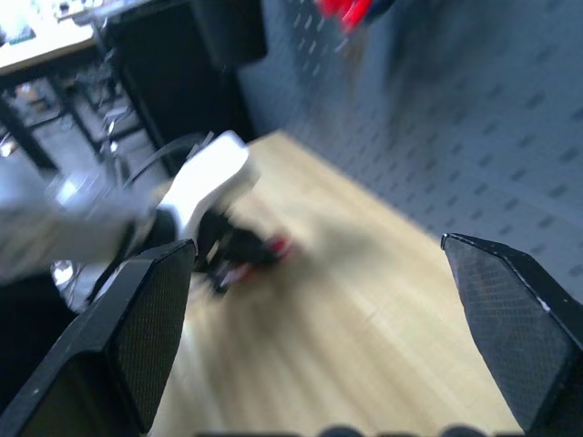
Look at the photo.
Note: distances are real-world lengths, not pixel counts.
- point (556, 53) distance from point (369, 398): 22.7 cm
- camera-to-point (238, 304) distance: 33.5 cm
- measured depth of point (278, 202): 44.2 cm
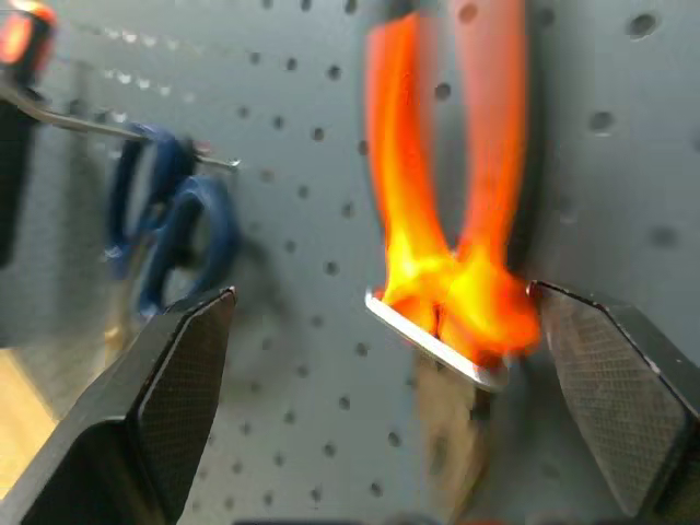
- point (217, 321) distance from point (356, 396): 8.8 cm
- camera-to-point (582, 206) distance: 11.4 cm
- measured depth of point (218, 58): 19.9 cm
